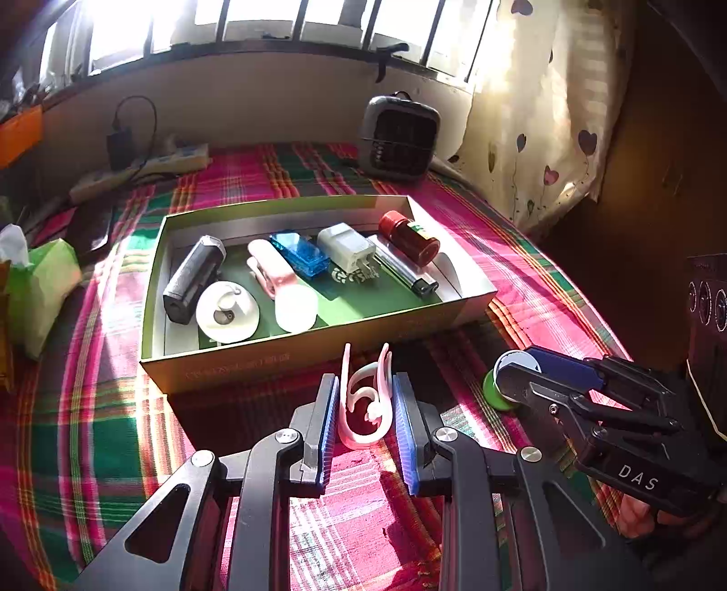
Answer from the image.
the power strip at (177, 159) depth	308 millimeters
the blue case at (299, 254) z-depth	210 millimeters
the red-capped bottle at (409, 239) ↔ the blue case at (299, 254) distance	96 millimeters
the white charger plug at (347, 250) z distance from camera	217 millimeters
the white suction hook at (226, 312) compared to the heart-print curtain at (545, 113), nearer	the white suction hook
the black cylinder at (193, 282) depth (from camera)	158 millimeters
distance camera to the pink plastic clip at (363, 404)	123 millimeters
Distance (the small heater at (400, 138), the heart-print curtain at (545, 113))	405 millimeters
